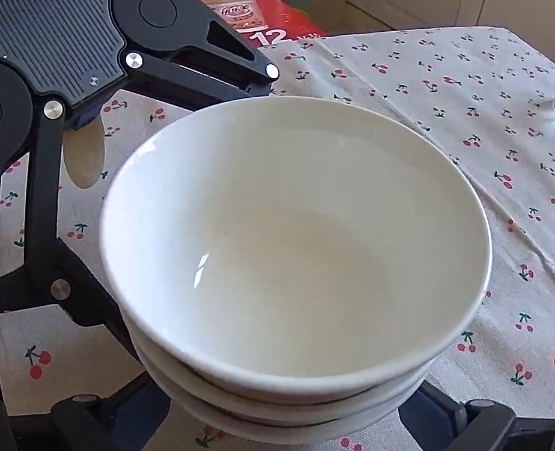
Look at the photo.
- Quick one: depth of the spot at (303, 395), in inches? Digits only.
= 3.2
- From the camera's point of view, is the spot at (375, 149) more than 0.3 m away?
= No.
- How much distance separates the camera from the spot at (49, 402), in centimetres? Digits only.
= 16.7
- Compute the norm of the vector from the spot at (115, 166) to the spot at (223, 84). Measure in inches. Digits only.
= 4.6
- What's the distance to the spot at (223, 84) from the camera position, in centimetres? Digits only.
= 18.6
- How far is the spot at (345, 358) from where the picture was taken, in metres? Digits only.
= 0.125
